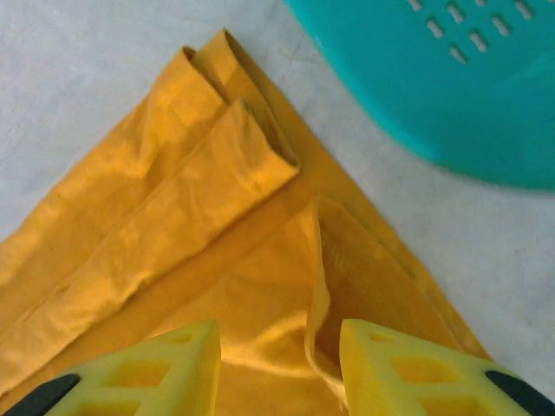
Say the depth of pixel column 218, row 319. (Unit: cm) 16.2 cm
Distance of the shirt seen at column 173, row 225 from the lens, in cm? 17.8 cm
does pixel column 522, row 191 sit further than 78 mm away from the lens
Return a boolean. True
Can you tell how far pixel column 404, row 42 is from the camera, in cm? 14.4 cm
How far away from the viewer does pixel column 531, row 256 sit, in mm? 132 mm
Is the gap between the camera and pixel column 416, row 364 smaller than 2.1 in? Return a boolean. False
